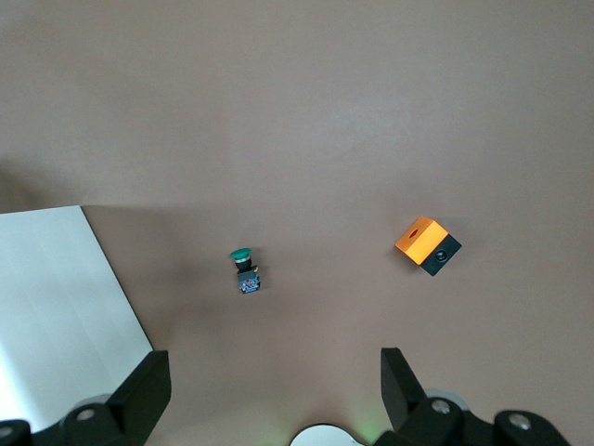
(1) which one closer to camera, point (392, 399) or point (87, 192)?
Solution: Point (392, 399).
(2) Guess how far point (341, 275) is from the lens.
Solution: 67.5 centimetres.
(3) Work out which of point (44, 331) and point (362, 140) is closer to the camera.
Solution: Point (44, 331).
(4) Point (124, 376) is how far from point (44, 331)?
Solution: 16.5 centimetres.
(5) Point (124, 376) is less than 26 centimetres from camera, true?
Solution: No.
